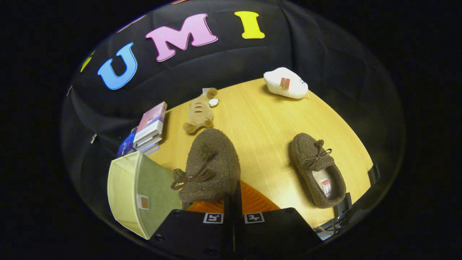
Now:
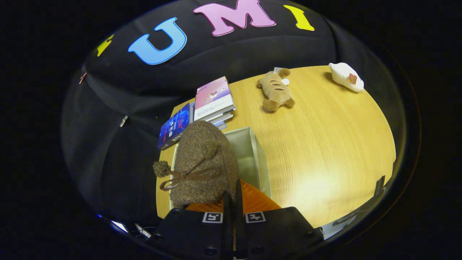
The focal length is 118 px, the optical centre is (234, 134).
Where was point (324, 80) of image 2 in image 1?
[260, 93]
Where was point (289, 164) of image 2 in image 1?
hidden
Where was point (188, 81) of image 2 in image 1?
[139, 105]
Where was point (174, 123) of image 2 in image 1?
[126, 144]
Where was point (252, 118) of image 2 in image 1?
[177, 140]
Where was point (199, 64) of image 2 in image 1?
[147, 89]
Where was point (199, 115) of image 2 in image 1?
[137, 138]
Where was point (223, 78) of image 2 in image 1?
[162, 103]
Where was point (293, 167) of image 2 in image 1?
hidden
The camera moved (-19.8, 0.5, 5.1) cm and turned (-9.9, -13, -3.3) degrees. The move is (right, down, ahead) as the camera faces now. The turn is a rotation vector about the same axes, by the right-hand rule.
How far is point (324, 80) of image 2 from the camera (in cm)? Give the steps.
In image 1: (260, 93)
Lens distortion: too large to triangulate
Estimated depth ≈ 40.8 cm
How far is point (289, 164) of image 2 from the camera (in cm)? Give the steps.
In image 1: hidden, so can't triangulate
Estimated depth ≈ 29.9 cm
